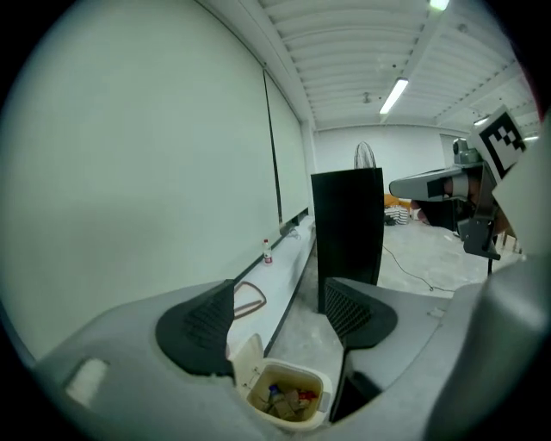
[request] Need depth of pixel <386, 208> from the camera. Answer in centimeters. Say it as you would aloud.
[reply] Two hundred seventy-four centimetres
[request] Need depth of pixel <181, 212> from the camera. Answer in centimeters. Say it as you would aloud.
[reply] Forty-four centimetres
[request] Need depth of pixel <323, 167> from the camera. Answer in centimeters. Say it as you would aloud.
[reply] Three hundred forty-one centimetres
